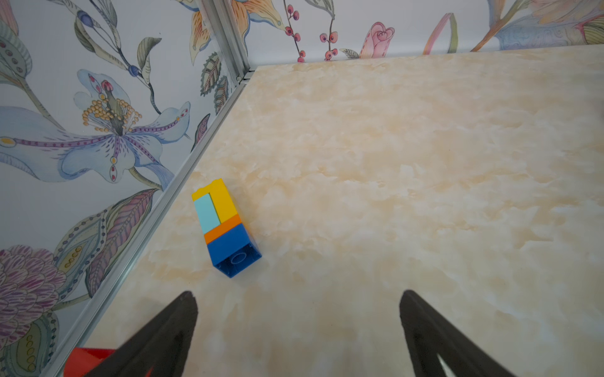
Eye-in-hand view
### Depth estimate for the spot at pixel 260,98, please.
approx. 345 mm

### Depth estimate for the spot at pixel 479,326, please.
approx. 137 mm

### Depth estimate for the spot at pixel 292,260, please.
approx. 182 mm

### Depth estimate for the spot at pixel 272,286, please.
approx. 173 mm

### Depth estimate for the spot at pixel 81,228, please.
approx. 233 mm

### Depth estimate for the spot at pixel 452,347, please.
approx. 65 mm

